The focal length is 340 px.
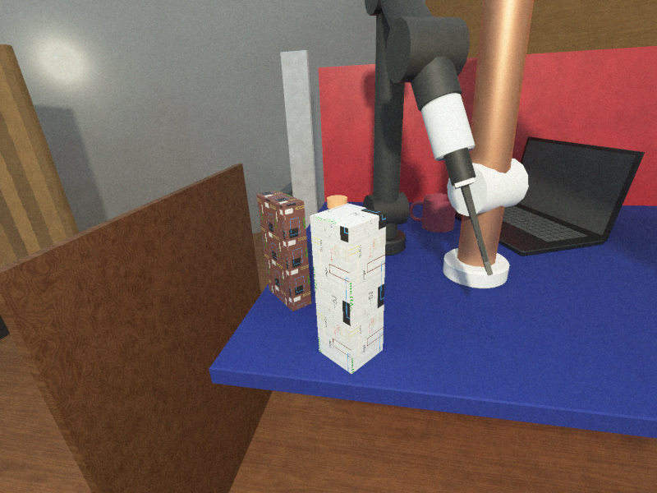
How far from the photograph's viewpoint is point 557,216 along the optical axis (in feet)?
2.966

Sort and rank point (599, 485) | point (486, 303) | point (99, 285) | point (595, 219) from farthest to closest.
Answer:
1. point (599, 485)
2. point (595, 219)
3. point (99, 285)
4. point (486, 303)

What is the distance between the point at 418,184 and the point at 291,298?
75.3 cm

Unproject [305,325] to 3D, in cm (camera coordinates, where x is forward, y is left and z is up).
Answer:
(56.1, 3.8, -13.0)

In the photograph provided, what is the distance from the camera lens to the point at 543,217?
938 millimetres

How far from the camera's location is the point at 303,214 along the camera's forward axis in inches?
21.57

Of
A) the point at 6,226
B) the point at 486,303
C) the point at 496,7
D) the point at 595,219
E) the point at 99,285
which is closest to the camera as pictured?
the point at 496,7

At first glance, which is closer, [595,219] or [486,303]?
[486,303]

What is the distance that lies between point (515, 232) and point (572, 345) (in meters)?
0.417

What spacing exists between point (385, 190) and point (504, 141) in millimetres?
251

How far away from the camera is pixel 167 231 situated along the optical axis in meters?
0.840

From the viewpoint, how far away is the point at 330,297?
0.439 m

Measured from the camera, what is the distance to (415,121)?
3.584 feet

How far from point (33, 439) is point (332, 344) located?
5.683ft

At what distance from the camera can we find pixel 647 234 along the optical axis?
832 millimetres

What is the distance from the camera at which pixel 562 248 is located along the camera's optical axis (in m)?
0.767

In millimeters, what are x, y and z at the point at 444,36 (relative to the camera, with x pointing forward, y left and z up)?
(426, -144, 260)

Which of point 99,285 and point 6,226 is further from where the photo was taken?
point 6,226

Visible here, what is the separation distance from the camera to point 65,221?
1557 millimetres

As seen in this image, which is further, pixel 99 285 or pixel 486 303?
pixel 99 285

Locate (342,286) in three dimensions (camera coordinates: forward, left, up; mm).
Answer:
(413, -17, -48)

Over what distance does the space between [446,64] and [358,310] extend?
33.0cm

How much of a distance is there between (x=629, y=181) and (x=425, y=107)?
589mm
